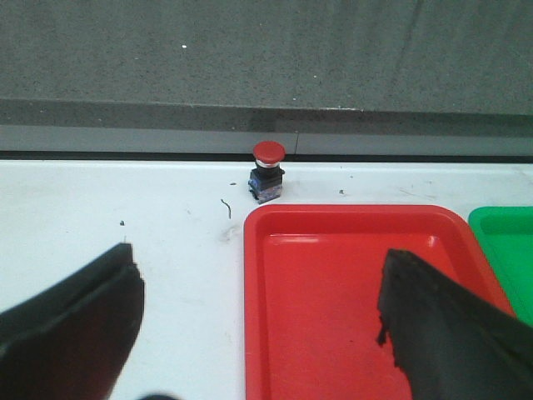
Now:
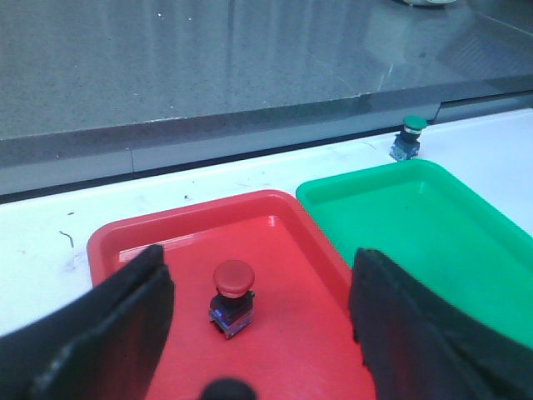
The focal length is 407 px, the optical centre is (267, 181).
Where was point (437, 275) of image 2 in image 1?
out of view
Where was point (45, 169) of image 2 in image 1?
[220, 137]
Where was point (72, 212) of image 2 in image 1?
[234, 183]
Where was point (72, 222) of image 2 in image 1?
[232, 193]
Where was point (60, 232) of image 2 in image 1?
[221, 200]
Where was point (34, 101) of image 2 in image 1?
[222, 70]
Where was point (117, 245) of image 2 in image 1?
[269, 228]
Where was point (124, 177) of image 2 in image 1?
[285, 158]
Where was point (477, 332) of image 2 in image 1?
on the gripper
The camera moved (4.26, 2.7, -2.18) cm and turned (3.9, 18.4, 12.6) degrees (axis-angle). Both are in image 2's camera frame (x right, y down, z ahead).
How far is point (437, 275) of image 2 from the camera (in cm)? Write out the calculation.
Match in image 1: out of view, so can't triangulate
Depth ≈ 50.1 cm
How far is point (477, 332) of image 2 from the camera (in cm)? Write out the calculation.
Match in image 1: it moves with the camera, so can't triangulate
Depth ≈ 7.4 cm
